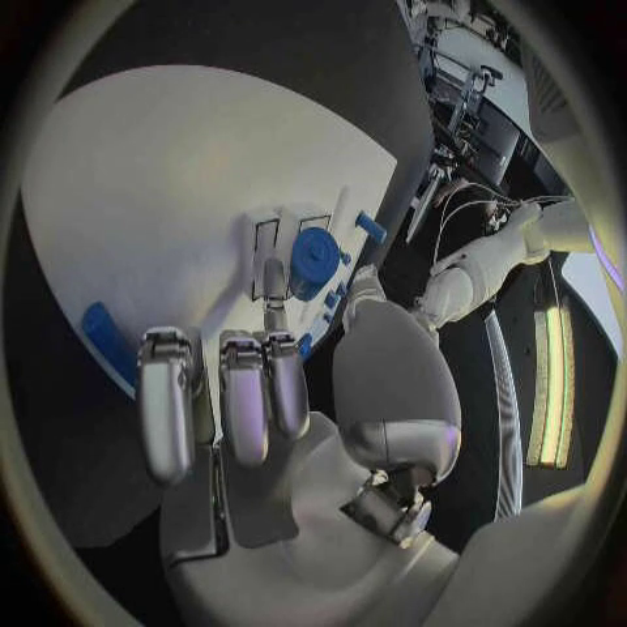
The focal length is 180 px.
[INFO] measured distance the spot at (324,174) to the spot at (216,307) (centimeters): 12.5
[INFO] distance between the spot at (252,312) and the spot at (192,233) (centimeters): 9.1
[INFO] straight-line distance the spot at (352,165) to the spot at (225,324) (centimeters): 17.3
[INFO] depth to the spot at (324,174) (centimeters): 13.3
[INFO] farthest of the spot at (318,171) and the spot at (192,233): spot at (318,171)
